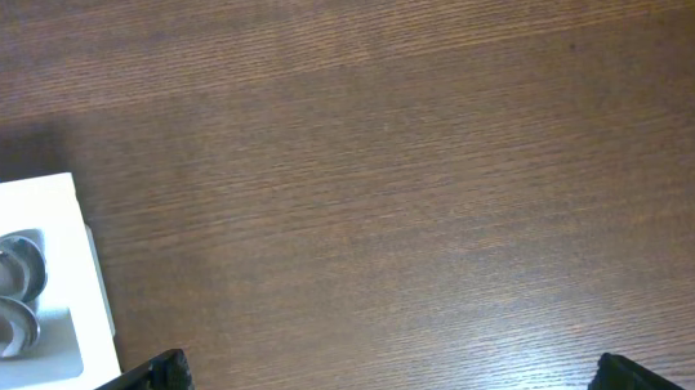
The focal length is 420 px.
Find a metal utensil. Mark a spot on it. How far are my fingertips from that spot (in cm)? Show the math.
Where the fingertips would meet: at (391, 373), depth ~ 9.5 cm
Metal utensil: at (10, 319), depth ~ 24.8 cm
Ahead = object depth - fingertip depth = 24.8 - 9.5 = 15.3 cm
Right of the fingertips ~ -22.8 cm
Down from the fingertips ~ 2.5 cm
Total distance = sqrt(ahead**2 + right**2 + down**2) = sqrt(15.3**2 + (-22.8)**2 + 2.5**2) = 27.6 cm
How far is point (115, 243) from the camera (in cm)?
28.5
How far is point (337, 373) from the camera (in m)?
0.30
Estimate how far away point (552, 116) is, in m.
0.29
